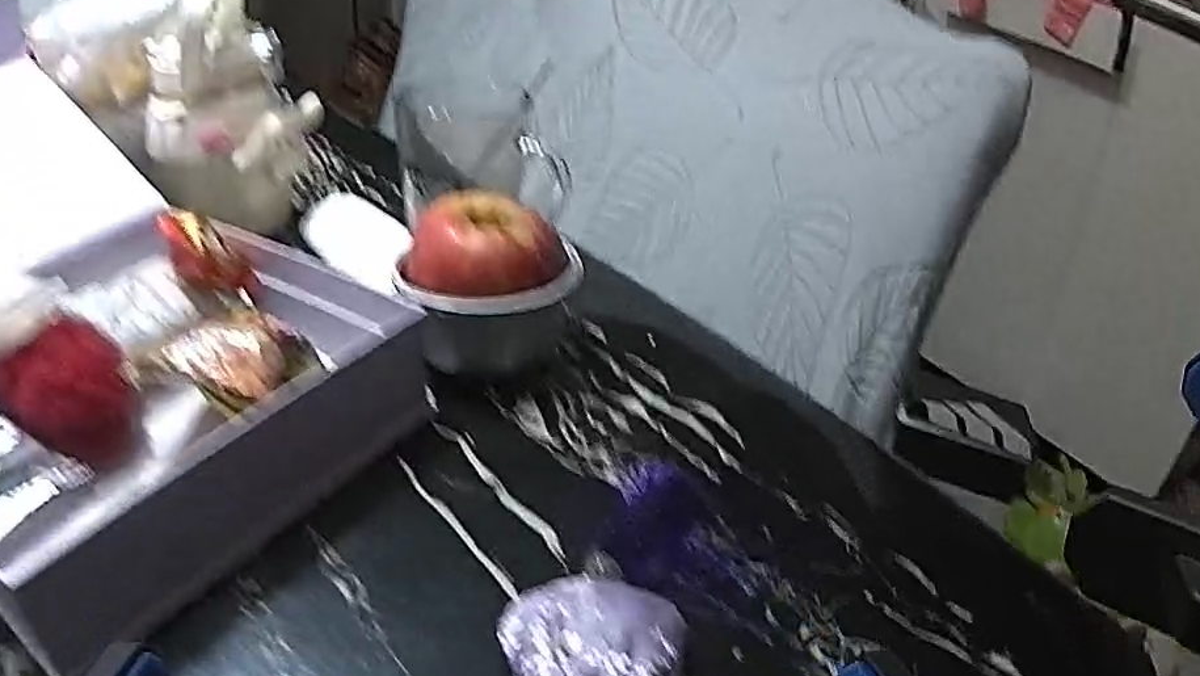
Q1. From this vantage point, how far off is the bowl seen at x=472, y=338?
A1. 39.1cm

Q2. Can I get the width of the apple seen at x=472, y=242?
A2. 7.3cm

Q3. Tell me how far into the scene the apple seen at x=472, y=242 sits, measured from the camera.
A3. 37.7cm

